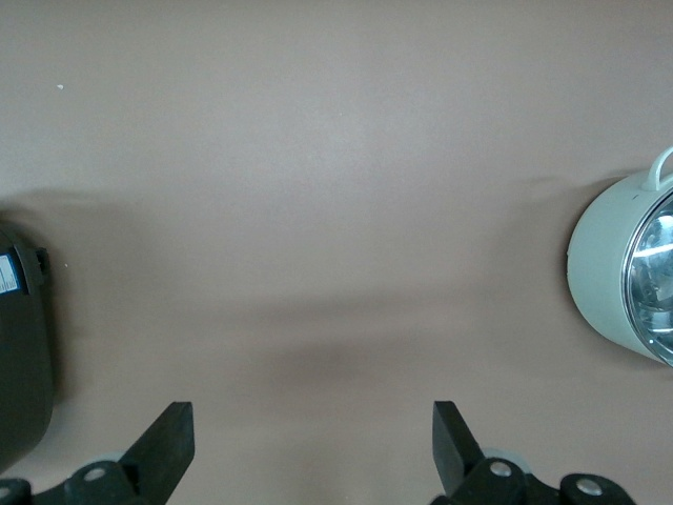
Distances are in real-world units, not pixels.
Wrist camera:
the spot at pixel 210,49 distance from the spot at pixel 428,161 = 0.329 metres
the spot at pixel 210,49 observed depth = 0.542 metres
the spot at pixel 428,161 z-depth = 0.558 metres
the spot at pixel 405,94 distance from viewpoint = 0.548 metres
real distance the spot at pixel 159,287 to the spot at pixel 67,139 = 0.238 metres
depth reading for the spot at pixel 574,89 = 0.546 metres
the spot at pixel 159,287 distance from viewpoint = 0.580 metres
